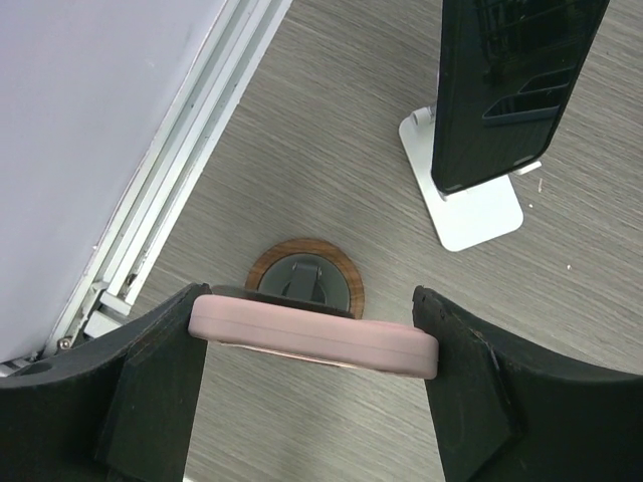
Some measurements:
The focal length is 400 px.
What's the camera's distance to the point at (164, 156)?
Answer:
about 34.9 centimetres
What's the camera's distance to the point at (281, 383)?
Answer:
about 31.0 centimetres
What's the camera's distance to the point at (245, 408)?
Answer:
about 31.1 centimetres
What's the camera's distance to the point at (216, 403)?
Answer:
about 31.2 centimetres
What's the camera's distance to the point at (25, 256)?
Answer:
about 28.8 centimetres
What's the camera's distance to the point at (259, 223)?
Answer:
about 31.3 centimetres
